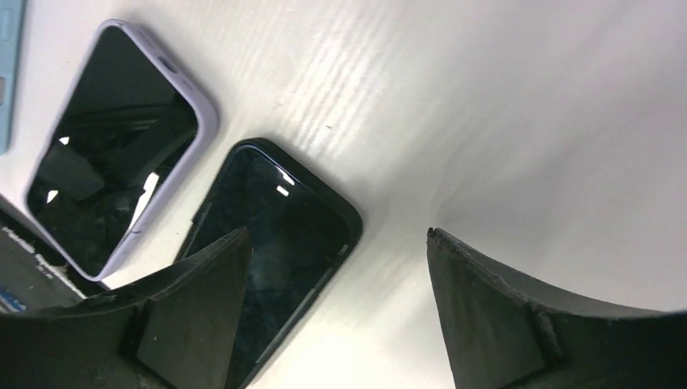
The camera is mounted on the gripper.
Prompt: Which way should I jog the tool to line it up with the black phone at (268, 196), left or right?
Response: The answer is left.

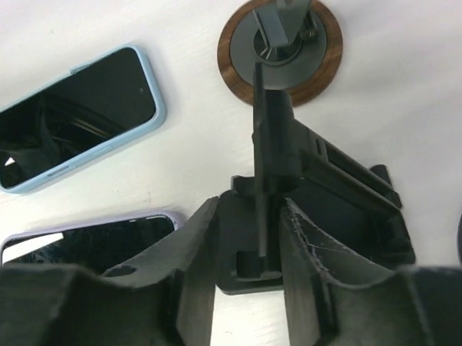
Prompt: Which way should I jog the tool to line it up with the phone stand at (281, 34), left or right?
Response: The answer is right.

